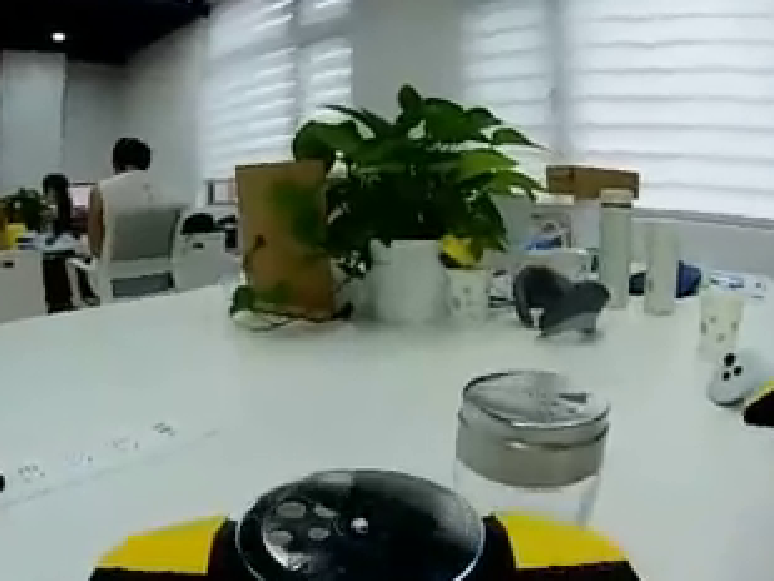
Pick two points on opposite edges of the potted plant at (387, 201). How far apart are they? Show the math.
Actual size ≈ 31.2 cm
Endpoints: (333, 260), (474, 108)
Size in the image = √((474 - 333)² + (260 - 108)²) = 207 px
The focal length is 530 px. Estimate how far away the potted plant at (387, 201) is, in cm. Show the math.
Depth = focal length × actual size / size in the image = 530 × 31.2 / 207 = 79.9 cm
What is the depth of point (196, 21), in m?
4.03
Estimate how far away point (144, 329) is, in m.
0.76
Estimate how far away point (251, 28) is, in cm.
356.8
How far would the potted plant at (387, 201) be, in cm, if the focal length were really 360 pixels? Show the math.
Depth = focal length × actual size / size in the image = 360 × 31.2 / 207 = 54.3 cm
